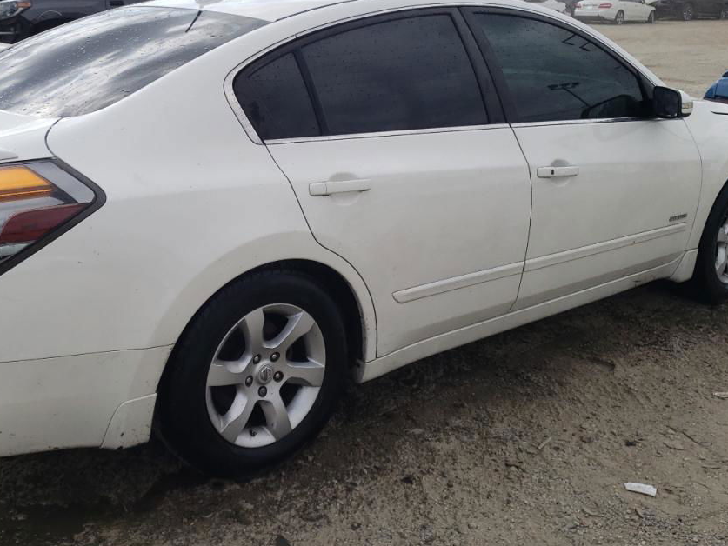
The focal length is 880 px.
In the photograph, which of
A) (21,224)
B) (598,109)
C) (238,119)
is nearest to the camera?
(21,224)

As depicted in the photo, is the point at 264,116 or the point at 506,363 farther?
the point at 506,363

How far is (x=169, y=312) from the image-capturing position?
7.94ft

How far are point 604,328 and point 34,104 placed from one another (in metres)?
2.92

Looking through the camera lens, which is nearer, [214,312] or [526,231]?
[214,312]

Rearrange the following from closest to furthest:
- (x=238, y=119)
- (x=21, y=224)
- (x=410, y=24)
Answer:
(x=21, y=224), (x=238, y=119), (x=410, y=24)

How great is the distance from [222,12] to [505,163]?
118cm

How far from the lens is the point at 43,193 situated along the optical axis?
2243 mm

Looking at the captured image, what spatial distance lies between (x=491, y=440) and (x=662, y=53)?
67.9 ft

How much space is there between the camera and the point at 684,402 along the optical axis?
3.70 m

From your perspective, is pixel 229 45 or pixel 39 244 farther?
pixel 229 45

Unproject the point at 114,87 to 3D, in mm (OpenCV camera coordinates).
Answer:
(-772, -575, 2653)

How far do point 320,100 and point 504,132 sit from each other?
828 mm

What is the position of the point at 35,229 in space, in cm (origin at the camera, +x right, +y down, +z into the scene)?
(-85, -11, 221)

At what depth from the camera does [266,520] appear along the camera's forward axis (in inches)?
107

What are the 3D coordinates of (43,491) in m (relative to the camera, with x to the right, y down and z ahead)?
(-1.03, 0.70, 2.78)

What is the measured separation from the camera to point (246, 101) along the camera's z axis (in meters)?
2.71

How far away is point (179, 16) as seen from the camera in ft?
10.4

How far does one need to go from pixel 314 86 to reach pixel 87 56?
81 cm

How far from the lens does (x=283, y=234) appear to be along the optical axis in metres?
2.63

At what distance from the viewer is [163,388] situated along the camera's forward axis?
8.40 ft

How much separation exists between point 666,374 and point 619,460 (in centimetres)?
86

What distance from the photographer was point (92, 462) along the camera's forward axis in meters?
2.96
